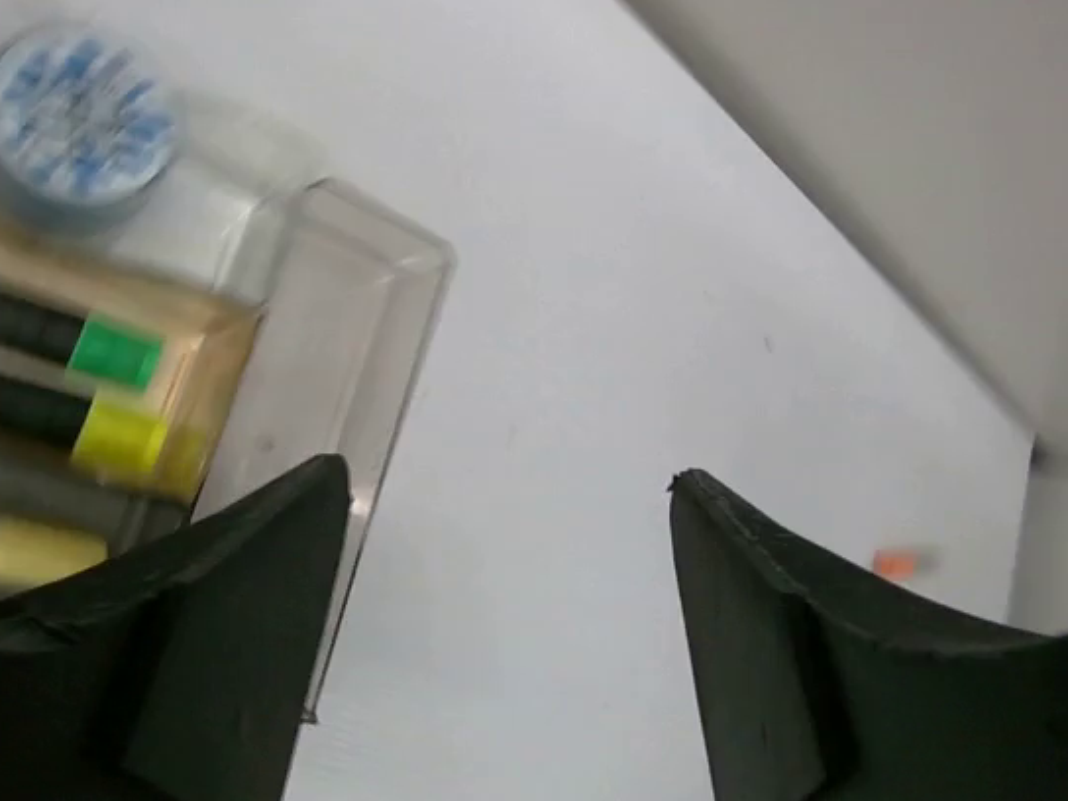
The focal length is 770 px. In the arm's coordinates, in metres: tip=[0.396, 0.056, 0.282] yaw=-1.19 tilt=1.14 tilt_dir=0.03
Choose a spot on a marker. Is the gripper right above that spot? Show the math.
Marker: pixel (97, 346)
Spot straight below the gripper: (185, 484)
Error right in the picture ≈ -0.044 m
Error up in the picture ≈ 0.056 m
Picture right, in the arm's axes = (cos(yaw), sin(yaw)) = (cos(-1.19), sin(-1.19)) = (0.372, -0.928)
Picture up, in the arm's axes = (-sin(yaw), cos(yaw)) = (0.928, 0.372)
Move = error right · picture right + error up · picture up = -0.044 · (0.372, -0.928) + 0.056 · (0.928, 0.372) = (0.036, 0.062) m
Target = tip + move = (0.396, 0.056) + (0.036, 0.062) = (0.432, 0.118) m
Distance to move = √(0.036² + 0.062²) = 0.072 m
Lined up (within 0.02 m)? 0.072 ≥ 0.02, so no
